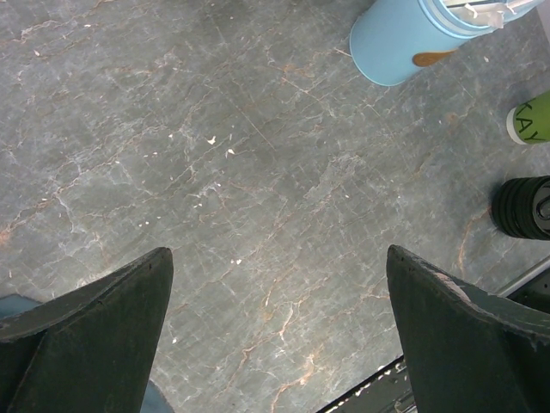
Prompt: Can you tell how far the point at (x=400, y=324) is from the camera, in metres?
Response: 0.130 m.

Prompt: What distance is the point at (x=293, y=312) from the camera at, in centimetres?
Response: 45.0 cm.

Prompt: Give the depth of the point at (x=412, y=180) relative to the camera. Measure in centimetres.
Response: 51.4 cm.

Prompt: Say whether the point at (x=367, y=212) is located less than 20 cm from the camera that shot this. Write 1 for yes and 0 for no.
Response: 0

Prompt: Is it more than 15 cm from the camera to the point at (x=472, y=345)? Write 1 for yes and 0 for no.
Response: 0

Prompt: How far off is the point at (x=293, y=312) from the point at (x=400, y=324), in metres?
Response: 0.332 m.

